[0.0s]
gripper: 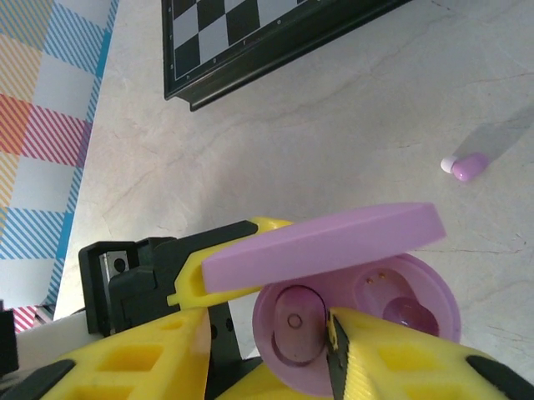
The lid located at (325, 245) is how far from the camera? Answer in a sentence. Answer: Relative to the camera, the lid located at (325, 245) sits at a depth of 0.06 m.
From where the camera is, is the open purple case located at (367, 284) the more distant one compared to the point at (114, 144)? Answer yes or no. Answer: No.
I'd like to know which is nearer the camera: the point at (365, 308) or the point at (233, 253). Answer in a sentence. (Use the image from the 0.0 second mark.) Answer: Weighing the point at (365, 308) against the point at (233, 253) for camera distance, the nearer is the point at (233, 253).
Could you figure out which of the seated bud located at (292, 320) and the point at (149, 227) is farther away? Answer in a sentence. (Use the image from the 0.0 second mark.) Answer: For the seated bud located at (292, 320) versus the point at (149, 227), the deeper object is the point at (149, 227).
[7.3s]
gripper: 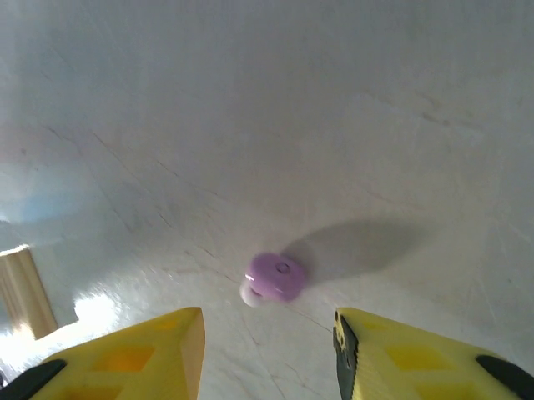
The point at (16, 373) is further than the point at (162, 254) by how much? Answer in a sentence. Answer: In this image, the point at (16, 373) is behind the point at (162, 254) by roughly 0.10 m.
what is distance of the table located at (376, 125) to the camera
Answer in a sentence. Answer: The range from the camera to the table located at (376, 125) is 0.10 m.
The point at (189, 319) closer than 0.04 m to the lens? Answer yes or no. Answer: No.
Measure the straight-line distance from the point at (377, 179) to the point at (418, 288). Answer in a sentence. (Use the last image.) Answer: The distance separating the point at (377, 179) and the point at (418, 288) is roughly 0.04 m.
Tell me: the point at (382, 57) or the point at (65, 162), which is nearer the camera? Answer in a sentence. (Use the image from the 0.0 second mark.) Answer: Looking at the point at (382, 57) and the point at (65, 162), what sits nearer the lens is the point at (382, 57).
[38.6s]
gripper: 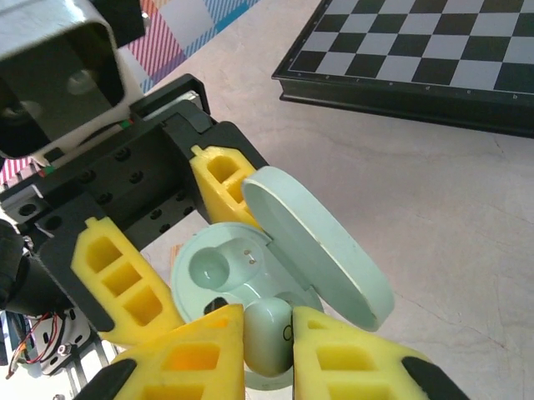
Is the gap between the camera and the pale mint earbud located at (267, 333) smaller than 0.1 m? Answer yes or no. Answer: Yes.
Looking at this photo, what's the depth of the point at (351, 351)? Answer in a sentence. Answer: The point at (351, 351) has a depth from the camera of 0.07 m.
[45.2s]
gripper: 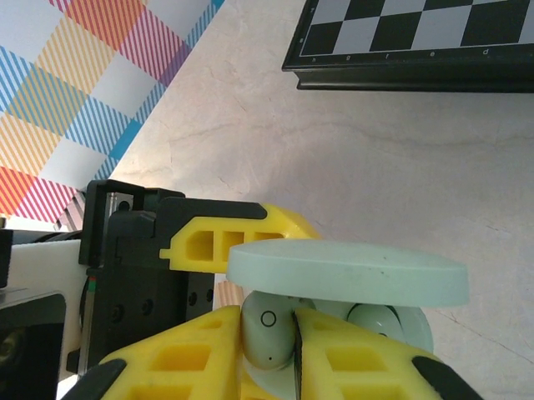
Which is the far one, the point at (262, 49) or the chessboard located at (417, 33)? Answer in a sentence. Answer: In terms of distance to the camera, between the point at (262, 49) and the chessboard located at (417, 33) the larger belongs to the point at (262, 49).
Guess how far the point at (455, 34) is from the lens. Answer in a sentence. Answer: From the lens, the point at (455, 34) is about 0.28 m away.
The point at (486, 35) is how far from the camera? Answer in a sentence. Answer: The point at (486, 35) lies at roughly 0.26 m from the camera.
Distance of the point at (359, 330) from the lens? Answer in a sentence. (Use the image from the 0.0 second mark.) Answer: Judging by eye, the point at (359, 330) is 0.07 m from the camera.
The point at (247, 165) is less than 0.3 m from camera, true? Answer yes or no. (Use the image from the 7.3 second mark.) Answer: Yes.
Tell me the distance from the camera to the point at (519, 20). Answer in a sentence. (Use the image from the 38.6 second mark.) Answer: Seen from the camera, the point at (519, 20) lies at a depth of 0.36 m.
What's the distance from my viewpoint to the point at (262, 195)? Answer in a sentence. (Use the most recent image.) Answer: The point at (262, 195) has a depth from the camera of 0.39 m.
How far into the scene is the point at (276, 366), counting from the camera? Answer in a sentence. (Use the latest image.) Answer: Along the camera's viewing axis, the point at (276, 366) is 0.09 m out.
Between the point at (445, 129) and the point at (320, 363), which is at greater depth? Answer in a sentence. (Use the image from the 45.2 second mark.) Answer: Of the point at (445, 129) and the point at (320, 363), the camera is farther from the point at (445, 129).
